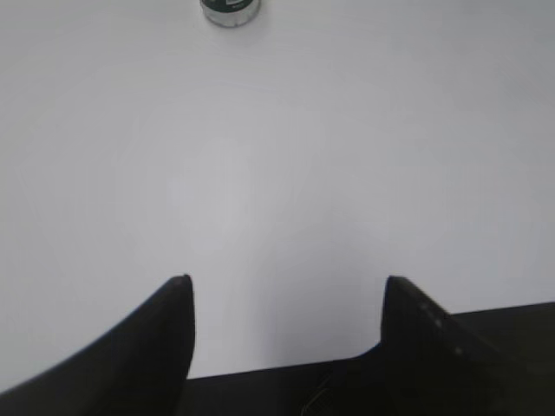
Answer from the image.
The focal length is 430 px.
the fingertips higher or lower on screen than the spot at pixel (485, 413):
Higher.
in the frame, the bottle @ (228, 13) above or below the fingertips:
Above.
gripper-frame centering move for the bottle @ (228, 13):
Left 5.2 cm; up 8.6 cm.
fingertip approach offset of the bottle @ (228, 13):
34.1 cm.
